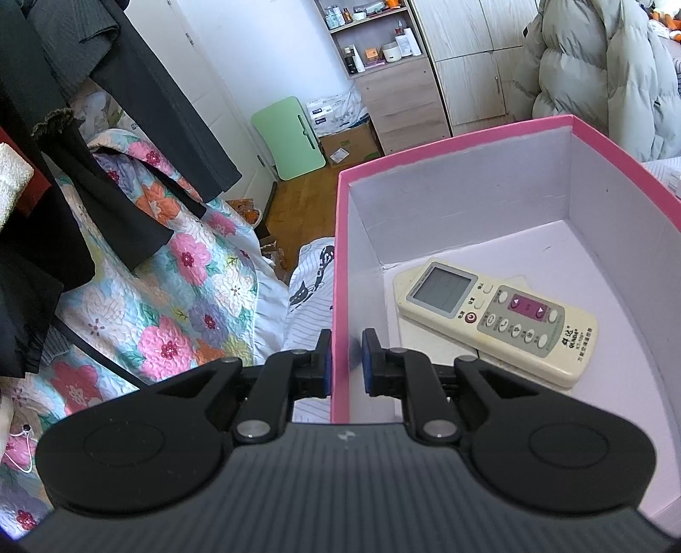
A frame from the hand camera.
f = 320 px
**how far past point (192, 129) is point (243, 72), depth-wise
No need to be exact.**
112 centimeters

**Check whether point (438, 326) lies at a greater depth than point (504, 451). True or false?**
True

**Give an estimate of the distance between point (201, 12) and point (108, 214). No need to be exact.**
182 centimeters

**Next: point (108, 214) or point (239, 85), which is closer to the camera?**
Point (108, 214)

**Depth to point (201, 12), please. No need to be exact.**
147 centimeters

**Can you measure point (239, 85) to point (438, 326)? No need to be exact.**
226 centimeters

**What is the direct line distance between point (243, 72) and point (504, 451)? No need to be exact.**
234 centimeters

